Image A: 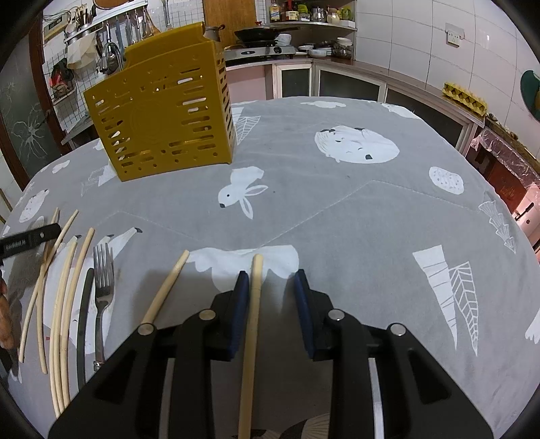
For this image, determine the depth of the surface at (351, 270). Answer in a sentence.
The camera is 12.5 centimetres from the surface at (351, 270).
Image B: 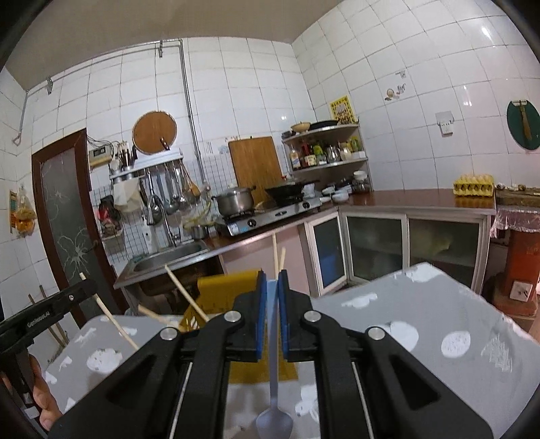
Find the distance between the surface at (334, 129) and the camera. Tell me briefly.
Maybe 165.7 centimetres.
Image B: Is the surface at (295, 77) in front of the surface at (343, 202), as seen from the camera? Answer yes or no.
No
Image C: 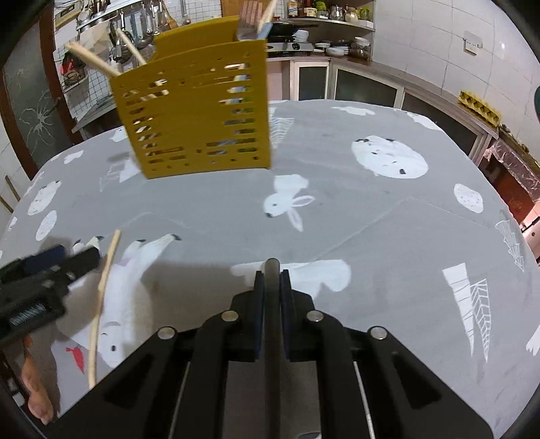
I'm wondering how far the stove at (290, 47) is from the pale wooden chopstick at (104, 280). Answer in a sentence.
It's about 136.4 centimetres.
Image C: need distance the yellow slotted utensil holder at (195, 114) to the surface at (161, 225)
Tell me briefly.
~10.4 centimetres
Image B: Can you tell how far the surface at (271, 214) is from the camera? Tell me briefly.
129.2 centimetres, roughly.
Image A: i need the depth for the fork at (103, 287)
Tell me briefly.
Approximately 11.7 centimetres.
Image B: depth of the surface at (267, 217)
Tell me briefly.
127.3 centimetres.
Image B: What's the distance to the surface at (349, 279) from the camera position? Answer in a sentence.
The surface at (349, 279) sits about 154.9 centimetres away.
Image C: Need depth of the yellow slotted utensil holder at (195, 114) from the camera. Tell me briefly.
16.2 centimetres or so.
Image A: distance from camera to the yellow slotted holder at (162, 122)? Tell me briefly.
About 16.8 centimetres from the camera.
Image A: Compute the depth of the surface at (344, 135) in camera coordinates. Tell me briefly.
Approximately 23.7 centimetres.
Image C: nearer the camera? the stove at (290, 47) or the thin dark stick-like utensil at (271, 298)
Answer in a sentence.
The thin dark stick-like utensil is closest.
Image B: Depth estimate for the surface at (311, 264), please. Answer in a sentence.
I'd say 140.1 centimetres.
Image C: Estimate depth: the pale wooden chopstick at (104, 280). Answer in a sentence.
It's roughly 12.8 centimetres from the lens.
